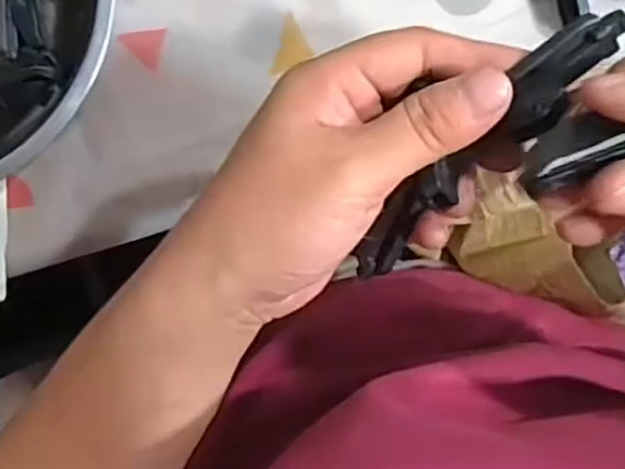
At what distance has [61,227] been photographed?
369 millimetres

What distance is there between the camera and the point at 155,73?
34.8 cm

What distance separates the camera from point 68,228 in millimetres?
369

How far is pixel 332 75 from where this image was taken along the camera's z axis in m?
0.210

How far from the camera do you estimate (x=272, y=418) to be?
1.144 feet

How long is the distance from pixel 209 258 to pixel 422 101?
8.0 cm

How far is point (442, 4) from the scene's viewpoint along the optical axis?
0.346 meters

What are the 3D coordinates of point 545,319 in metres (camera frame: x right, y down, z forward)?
(0.110, 0.039, 0.344)

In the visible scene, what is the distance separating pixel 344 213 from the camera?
0.667 feet

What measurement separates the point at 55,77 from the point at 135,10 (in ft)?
0.181

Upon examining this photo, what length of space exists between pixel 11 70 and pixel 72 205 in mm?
80

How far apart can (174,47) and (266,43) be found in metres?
0.049

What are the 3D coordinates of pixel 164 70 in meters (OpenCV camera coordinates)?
(-0.079, -0.088, 0.348)

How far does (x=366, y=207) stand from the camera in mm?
204

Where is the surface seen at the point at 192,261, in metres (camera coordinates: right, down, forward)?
(-0.038, 0.008, 0.212)

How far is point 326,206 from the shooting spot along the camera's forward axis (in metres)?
0.203
